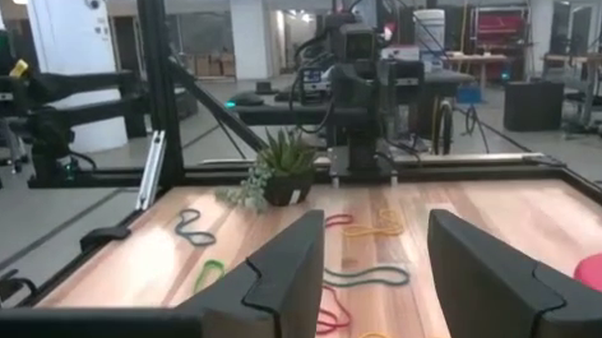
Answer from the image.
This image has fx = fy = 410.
Could you check if the spot at pixel (226, 22) is closer to the camera than 1.9 meters? Return a boolean.
Answer:
false
What depth would a depth sensor at the camera report for the spot at pixel (100, 333), in meters? Digits only.
Answer:
0.04
Of the spot at pixel (438, 315) and the spot at pixel (191, 28), which one is farther from the camera?
Answer:
spot at pixel (191, 28)
How far does the camera sit from the spot at pixel (385, 175), in meters? Digits only.
Answer:
0.74
Camera-to-spot at pixel (330, 154) range, in meters? Digits only.
Answer:
0.77
Estimate the camera's range to the spot at pixel (535, 144). Give it in meters. Digits only.
Answer:
3.87
Work out how far the spot at pixel (330, 154) is from the spot at pixel (438, 315). Give it in meters. Digits only.
Answer:
0.42
